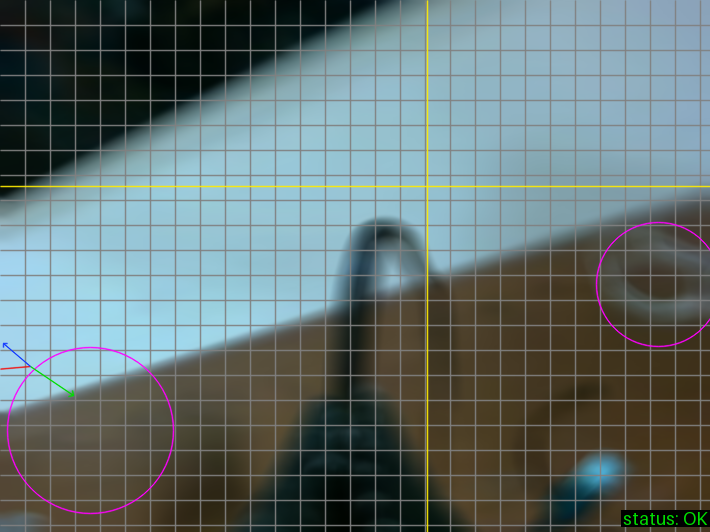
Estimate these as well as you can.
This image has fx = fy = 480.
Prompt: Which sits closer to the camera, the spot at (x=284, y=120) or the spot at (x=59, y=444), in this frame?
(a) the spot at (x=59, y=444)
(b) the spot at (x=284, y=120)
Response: b

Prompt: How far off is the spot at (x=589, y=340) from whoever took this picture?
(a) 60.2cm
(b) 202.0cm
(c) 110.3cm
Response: a

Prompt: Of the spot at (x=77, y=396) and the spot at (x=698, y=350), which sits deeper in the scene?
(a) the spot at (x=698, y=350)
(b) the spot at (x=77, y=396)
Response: b

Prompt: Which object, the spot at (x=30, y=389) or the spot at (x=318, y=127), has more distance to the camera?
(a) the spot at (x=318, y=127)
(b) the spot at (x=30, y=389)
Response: b

